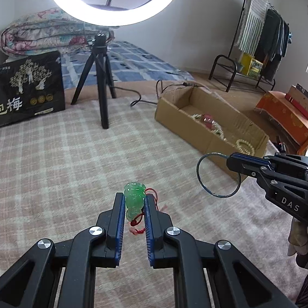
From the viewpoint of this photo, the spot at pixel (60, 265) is six centimetres away.
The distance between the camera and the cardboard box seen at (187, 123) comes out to thirty-three centimetres.
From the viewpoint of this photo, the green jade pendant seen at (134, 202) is eleven centimetres away.
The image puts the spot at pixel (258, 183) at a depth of fifteen centimetres.
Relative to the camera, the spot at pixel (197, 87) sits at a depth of forty-five centimetres.
